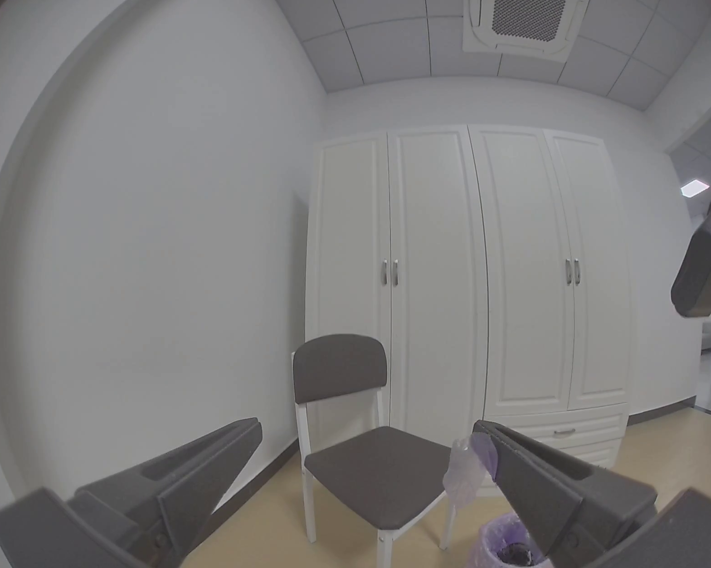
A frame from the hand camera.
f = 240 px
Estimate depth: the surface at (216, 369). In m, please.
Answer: About 0.796 meters
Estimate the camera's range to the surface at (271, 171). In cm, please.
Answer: About 120.8 centimeters
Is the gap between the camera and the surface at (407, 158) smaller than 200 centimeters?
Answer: Yep
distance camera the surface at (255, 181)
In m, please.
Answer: About 1.090 meters
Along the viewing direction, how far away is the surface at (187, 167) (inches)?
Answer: About 27.8 inches
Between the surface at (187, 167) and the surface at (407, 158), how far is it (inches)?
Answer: About 36.3 inches
